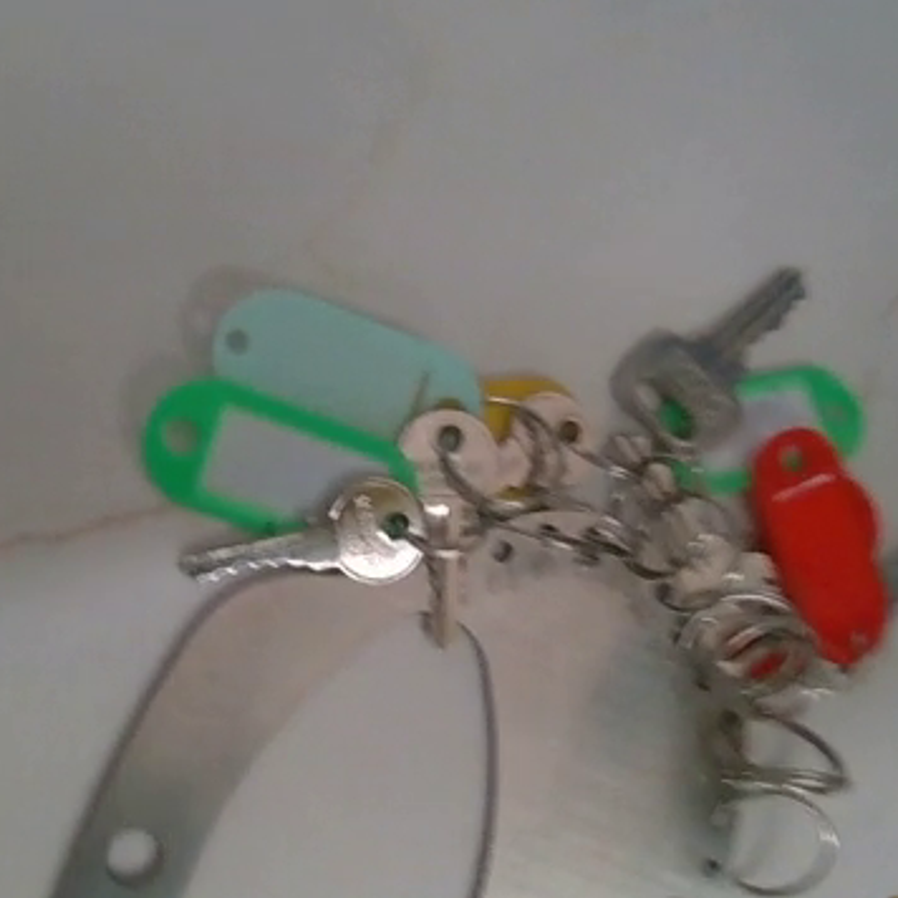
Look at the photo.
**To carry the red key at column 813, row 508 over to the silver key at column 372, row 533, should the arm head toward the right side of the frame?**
no

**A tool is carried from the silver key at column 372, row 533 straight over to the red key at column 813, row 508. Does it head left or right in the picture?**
right

